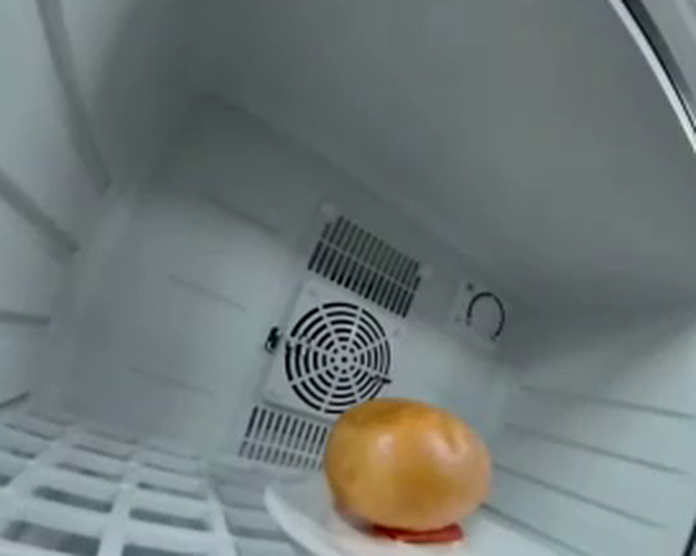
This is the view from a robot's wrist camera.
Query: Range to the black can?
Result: I'd need a view that shows the black can, and this one doesn't.
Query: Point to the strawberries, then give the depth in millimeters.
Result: I don't see the strawberries anywhere in the frame.
